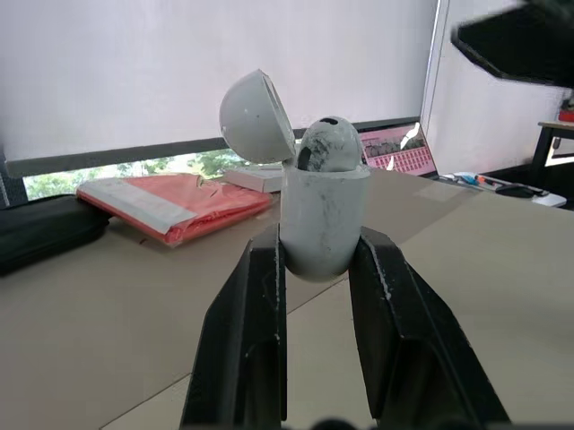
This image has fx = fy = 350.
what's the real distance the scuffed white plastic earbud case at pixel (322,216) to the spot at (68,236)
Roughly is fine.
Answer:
37 centimetres
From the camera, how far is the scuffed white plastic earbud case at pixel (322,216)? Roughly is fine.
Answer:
8 centimetres
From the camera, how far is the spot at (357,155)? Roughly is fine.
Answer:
8 centimetres
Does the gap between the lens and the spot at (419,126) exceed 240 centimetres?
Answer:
nope
